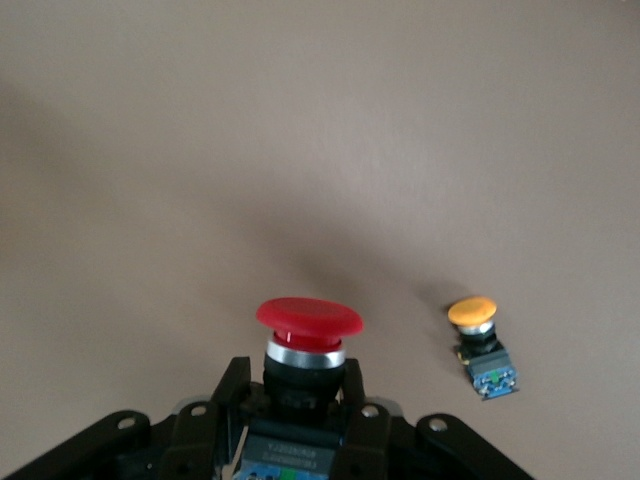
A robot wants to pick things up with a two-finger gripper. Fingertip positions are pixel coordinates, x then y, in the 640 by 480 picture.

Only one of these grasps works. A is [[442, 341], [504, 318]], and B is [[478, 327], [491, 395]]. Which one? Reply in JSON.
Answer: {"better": "A", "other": "finger_hits_object"}

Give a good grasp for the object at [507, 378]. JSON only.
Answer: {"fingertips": [[443, 354], [510, 335]]}

